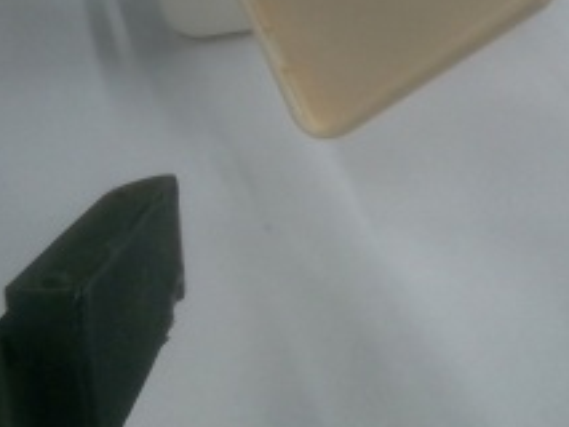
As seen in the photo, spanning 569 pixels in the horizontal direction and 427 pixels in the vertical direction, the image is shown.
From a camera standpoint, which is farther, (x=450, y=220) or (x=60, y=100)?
(x=60, y=100)

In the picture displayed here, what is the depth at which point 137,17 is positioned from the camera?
31.7 centimetres

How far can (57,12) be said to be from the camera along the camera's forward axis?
317mm

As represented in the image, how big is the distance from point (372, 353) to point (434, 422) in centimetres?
2.9

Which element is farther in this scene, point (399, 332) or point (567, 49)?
point (567, 49)

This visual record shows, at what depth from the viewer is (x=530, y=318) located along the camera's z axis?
0.208 m

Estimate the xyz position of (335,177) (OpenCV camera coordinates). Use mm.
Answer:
(22, -16, 248)

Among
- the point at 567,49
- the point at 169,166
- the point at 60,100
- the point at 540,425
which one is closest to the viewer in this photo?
the point at 540,425

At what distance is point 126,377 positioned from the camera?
0.080m

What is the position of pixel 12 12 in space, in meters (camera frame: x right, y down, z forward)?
(-0.145, -0.109, 0.315)

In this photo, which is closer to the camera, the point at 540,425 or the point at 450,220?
the point at 540,425

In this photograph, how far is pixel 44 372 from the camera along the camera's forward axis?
0.230 feet

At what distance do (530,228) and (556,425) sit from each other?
0.265 feet

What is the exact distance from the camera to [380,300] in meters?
0.212

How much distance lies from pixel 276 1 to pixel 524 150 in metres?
0.136

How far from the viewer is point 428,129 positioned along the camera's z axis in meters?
0.270

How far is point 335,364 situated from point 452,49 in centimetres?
10.8

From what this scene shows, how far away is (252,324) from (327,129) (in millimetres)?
72

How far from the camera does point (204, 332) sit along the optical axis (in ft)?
0.668

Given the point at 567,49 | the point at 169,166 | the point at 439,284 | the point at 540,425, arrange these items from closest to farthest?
the point at 540,425 < the point at 439,284 < the point at 169,166 < the point at 567,49

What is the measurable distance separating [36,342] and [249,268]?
15.1 centimetres

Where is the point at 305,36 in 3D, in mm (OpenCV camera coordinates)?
(8, -62, 198)

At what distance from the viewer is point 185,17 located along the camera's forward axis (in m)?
0.292
